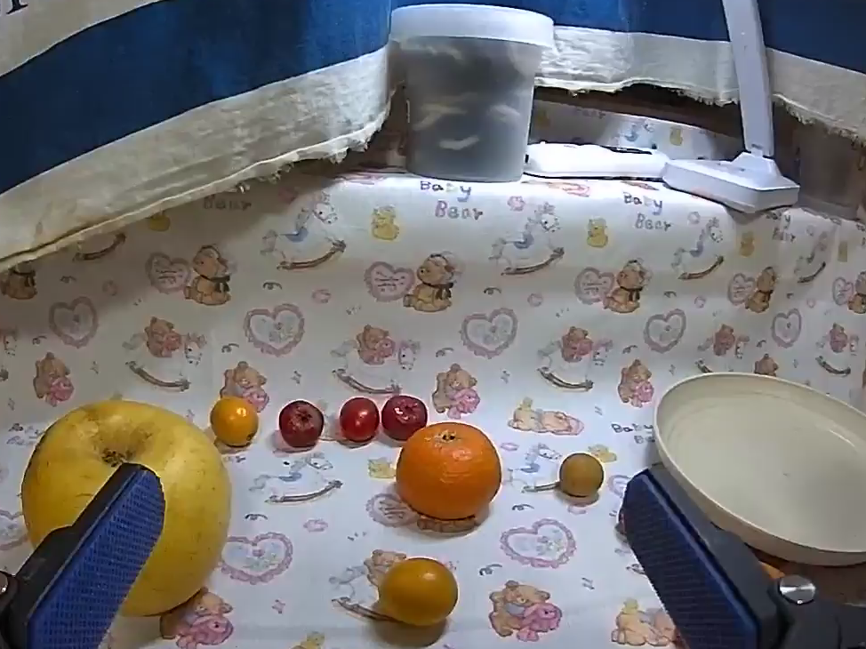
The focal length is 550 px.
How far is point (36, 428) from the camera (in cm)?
29.7
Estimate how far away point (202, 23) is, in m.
0.237
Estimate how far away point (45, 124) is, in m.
0.232
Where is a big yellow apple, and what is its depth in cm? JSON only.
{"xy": [78, 453], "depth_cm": 17.0}
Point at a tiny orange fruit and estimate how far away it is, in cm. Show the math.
Pixel: (448, 465)
Edges: (396, 471), (501, 471)
Apparent size = 501 - 396 = 105 px
Actual size: about 4.9 cm
Distance from the camera = focal length * actual size / apparent size = 550 * 4.9 / 105 = 25.7 cm
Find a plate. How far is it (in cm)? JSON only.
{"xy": [784, 465], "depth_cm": 26.8}
